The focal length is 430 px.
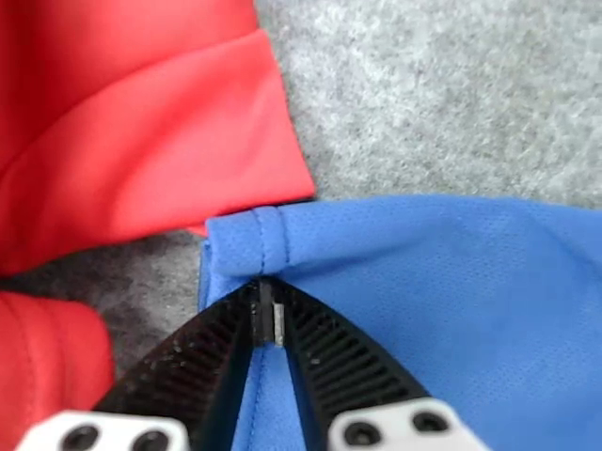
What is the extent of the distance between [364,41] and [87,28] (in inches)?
2.47

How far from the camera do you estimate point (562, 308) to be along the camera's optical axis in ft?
0.400

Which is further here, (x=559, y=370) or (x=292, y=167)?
(x=559, y=370)

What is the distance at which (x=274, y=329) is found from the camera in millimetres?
114

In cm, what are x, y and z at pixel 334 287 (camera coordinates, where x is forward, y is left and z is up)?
(11.8, -1.2, -1.9)

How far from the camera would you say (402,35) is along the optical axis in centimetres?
10.7

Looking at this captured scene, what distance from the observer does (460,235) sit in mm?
113

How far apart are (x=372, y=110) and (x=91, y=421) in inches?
3.59

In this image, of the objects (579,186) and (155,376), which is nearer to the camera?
(155,376)

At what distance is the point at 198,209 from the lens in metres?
0.098

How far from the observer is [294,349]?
9.7cm

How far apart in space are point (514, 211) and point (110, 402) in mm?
103

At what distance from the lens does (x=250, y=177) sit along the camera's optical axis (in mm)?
99

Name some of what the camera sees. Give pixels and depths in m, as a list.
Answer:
- red shirt [133,123]: 0.089 m

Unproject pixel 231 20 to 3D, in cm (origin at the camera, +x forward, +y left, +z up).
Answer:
(9.0, 1.2, 4.2)

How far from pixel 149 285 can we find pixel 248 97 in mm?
58

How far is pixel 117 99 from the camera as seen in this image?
87mm

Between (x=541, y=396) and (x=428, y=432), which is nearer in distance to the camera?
(x=428, y=432)
